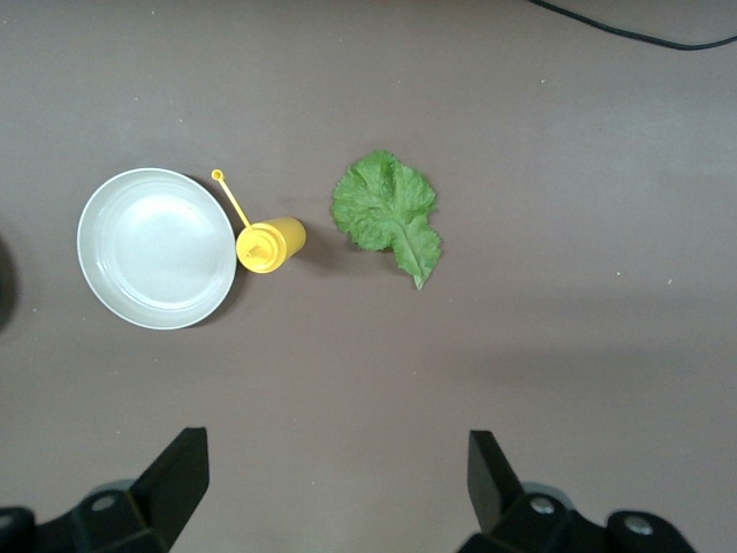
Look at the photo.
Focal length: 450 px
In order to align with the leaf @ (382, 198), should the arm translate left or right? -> Right.
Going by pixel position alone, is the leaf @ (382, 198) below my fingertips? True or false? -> False.
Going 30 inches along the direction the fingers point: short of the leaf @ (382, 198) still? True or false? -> False.
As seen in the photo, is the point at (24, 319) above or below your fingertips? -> Above.
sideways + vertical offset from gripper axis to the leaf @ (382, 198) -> 1.1 inches right; 4.4 inches up.
